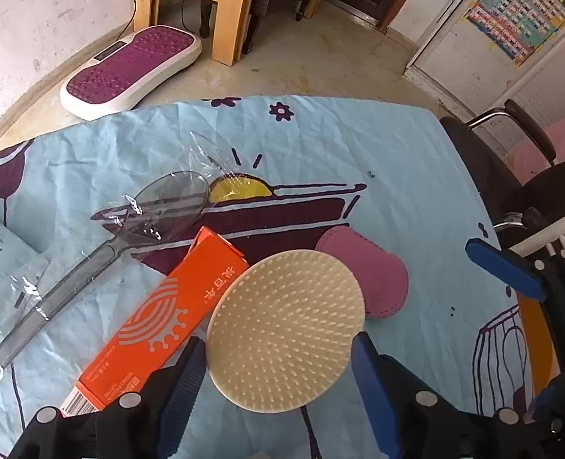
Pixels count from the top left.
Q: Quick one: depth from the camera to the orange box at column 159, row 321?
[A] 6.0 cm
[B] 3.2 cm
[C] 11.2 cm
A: C
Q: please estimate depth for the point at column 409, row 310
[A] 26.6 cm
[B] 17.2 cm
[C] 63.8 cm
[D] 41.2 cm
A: B
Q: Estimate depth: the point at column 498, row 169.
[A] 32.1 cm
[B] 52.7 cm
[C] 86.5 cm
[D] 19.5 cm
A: C
